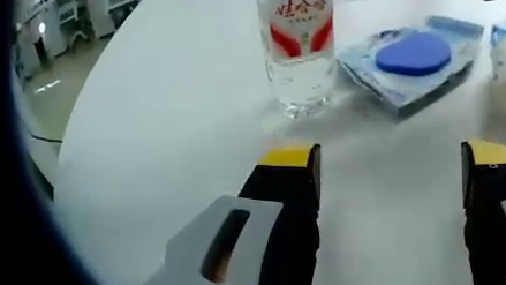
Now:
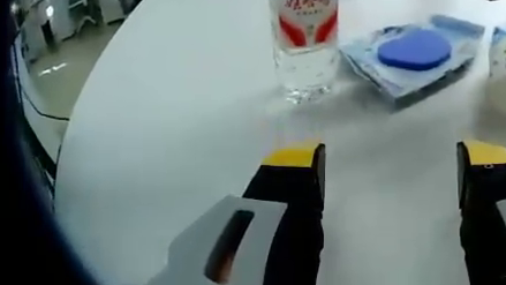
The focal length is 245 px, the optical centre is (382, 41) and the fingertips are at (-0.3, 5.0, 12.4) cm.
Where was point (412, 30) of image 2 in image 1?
[409, 33]
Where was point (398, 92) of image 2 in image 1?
[400, 100]
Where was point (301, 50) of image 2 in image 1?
[296, 60]
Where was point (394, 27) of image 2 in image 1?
[391, 30]
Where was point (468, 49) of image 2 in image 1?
[469, 50]
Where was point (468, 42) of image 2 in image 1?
[468, 43]
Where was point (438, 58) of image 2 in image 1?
[438, 61]
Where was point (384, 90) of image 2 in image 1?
[386, 99]
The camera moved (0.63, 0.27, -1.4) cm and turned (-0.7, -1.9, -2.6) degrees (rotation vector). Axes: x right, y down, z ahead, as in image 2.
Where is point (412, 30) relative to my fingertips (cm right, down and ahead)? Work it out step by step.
Match in image 1: (409, 33)
Lens distortion: small
Corrected for the turn = (409, 33) rotated by (0.7, 1.9, 2.6) degrees = (418, 31)
Parallax in x = 418 − 412 = 6 px, too small to triangulate
Depth ≈ 35.5 cm
Right of the camera = (x − centre x) × depth ÷ focal length = (412 − 382) × 35.5 ÷ 245 = 4.3 cm
Down from the camera = (y − centre y) × depth ÷ focal length = (30 − 41) × 35.5 ÷ 245 = -1.6 cm
Offset = (right, down, depth) − fingertips = (4.3, -1.6, 35.5) − (-0.3, 5.0, 12.4) = (4.6, -6.6, 23.1) cm
Is that point where the fingertips would close? no
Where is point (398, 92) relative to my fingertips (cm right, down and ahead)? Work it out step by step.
Match in image 1: (400, 100)
Lens distortion: small
Corrected for the turn = (400, 100) rotated by (0.7, 1.9, 2.6) degrees = (405, 98)
Parallax in x = 405 − 398 = 7 px, too small to triangulate
Depth ≈ 22.3 cm
Right of the camera = (x − centre x) × depth ÷ focal length = (398 − 382) × 22.3 ÷ 245 = 1.5 cm
Down from the camera = (y − centre y) × depth ÷ focal length = (92 − 41) × 22.3 ÷ 245 = 4.6 cm
Offset = (right, down, depth) − fingertips = (1.5, 4.6, 22.3) − (-0.3, 5.0, 12.4) = (1.8, -0.4, 9.9) cm
Is that point where the fingertips would close? no
